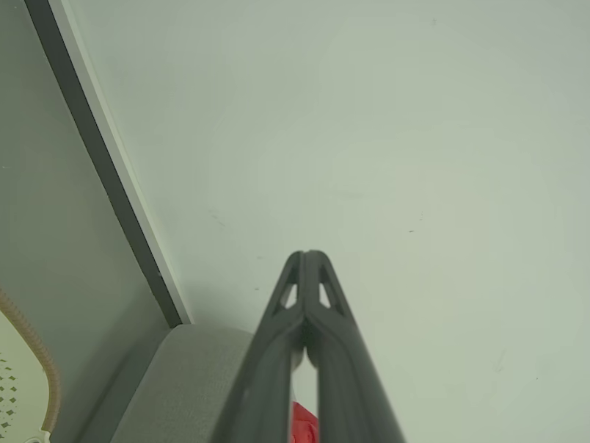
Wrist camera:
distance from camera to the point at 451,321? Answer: 758 mm
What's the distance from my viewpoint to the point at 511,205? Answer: 633 mm
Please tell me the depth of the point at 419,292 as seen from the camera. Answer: 746 mm
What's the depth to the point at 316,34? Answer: 538 mm
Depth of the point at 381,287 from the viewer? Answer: 748 mm
